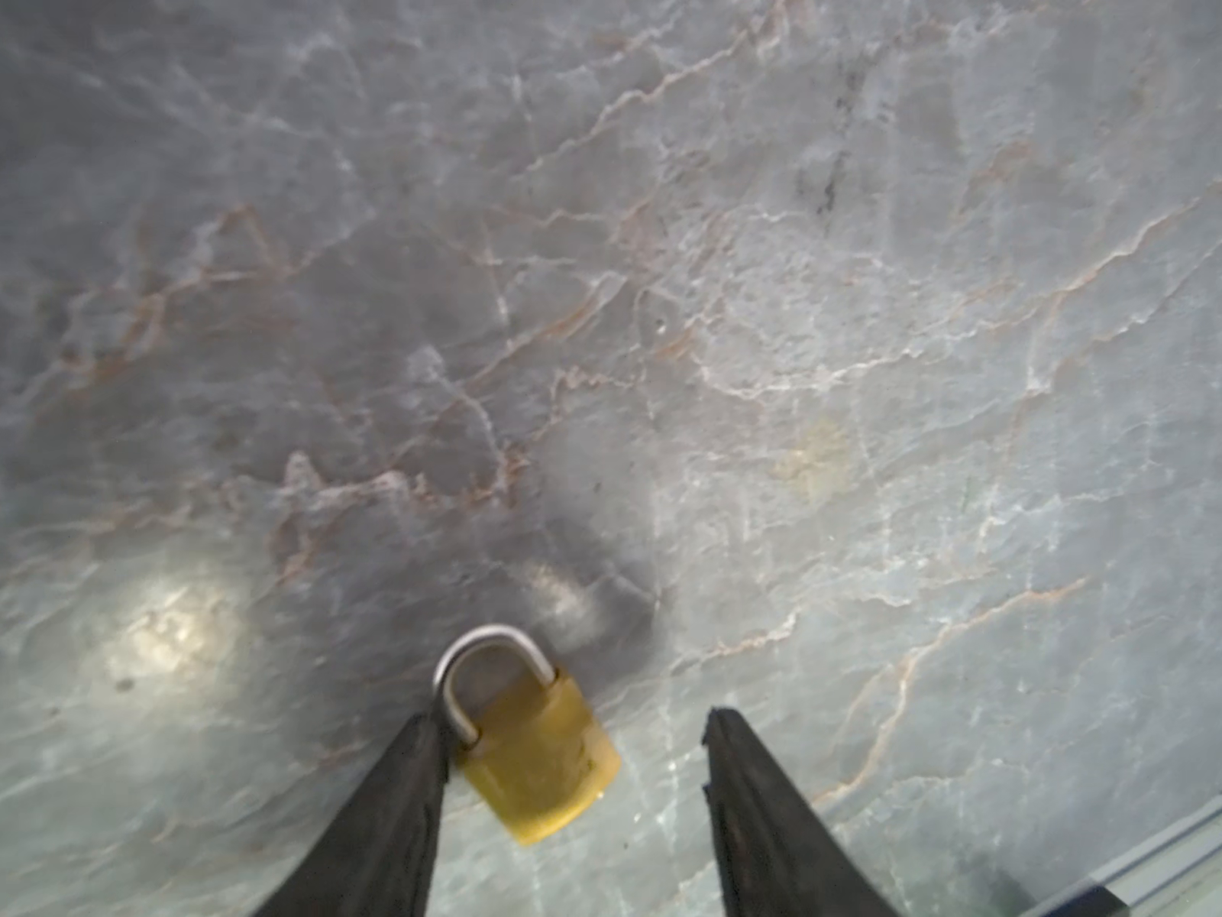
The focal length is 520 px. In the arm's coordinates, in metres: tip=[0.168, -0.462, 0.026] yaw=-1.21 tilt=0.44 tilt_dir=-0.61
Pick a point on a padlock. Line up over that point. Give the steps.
Padlock: at (538, 762)
Where the gripper would land: (557, 741)
Offset right in the picture ≈ -0.005 m
Offset up in the picture ≈ -0.004 m
Picture right, in the arm's axes = (cos(yaw), sin(yaw)) = (cos(-1.21), sin(-1.21)) = (0.353, -0.936)
Picture up, in the arm's axes = (-sin(yaw), cos(yaw)) = (0.936, 0.353)
Move = offset right · picture right + offset up · picture up = -0.005 · (0.353, -0.936) + (-0.004) · (0.936, 0.353) = (-0.006, 0.003) m
New position = tip + move = (0.168, -0.462) + (-0.006, 0.003) = (0.162, -0.459) m
Length of the move = √((-0.006)² + 0.003²) = 0.007 m
Lined up to begin with (within 0.02 m)? 0.007 < 0.02, so yes
